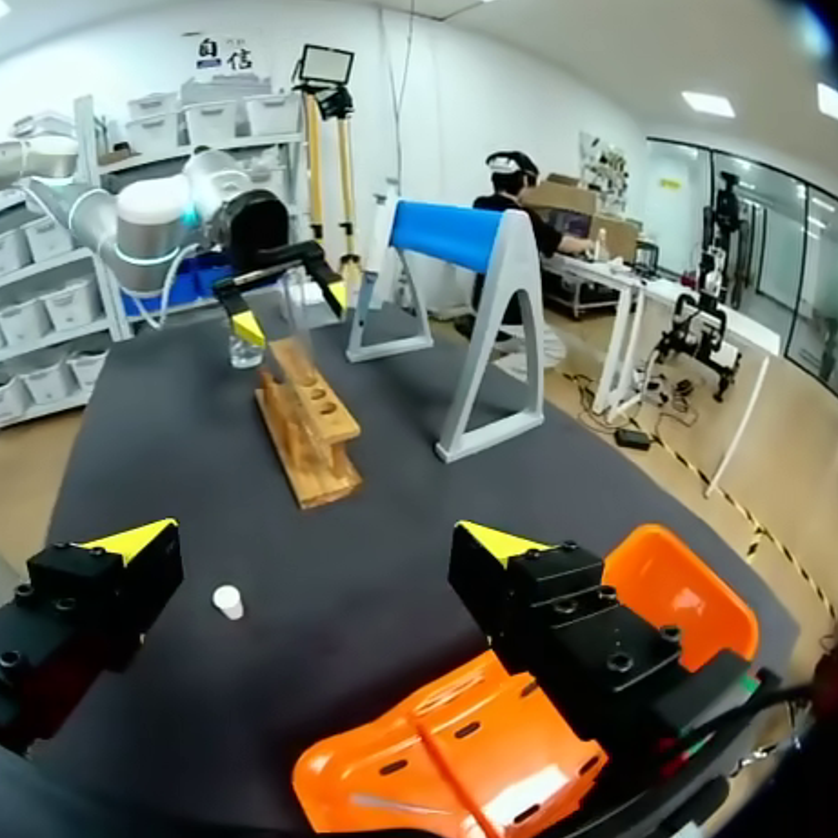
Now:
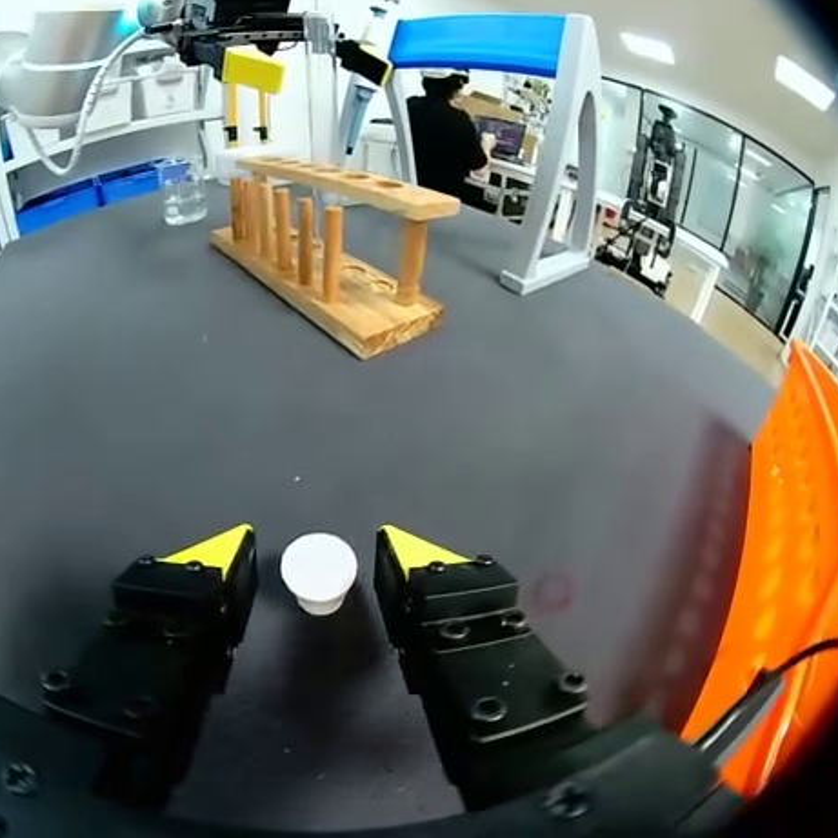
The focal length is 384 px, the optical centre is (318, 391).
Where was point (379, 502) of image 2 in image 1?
[271, 583]
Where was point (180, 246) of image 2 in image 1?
[234, 392]
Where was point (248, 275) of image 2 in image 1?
[265, 430]
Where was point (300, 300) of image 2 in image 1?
[284, 461]
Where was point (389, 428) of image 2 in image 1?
[294, 550]
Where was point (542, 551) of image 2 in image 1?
[336, 627]
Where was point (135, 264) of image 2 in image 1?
[201, 404]
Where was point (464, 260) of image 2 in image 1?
[421, 426]
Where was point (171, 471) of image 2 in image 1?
[191, 550]
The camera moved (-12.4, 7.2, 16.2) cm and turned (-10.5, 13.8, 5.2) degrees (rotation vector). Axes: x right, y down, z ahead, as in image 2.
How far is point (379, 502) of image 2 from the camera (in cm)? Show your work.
Same point in image 1: (271, 583)
Lens distortion: too large to triangulate
Estimated depth ~ 14.4 cm
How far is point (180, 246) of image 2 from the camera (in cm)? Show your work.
Same point in image 1: (234, 392)
Lens distortion: too large to triangulate
Estimated depth ~ 37.0 cm
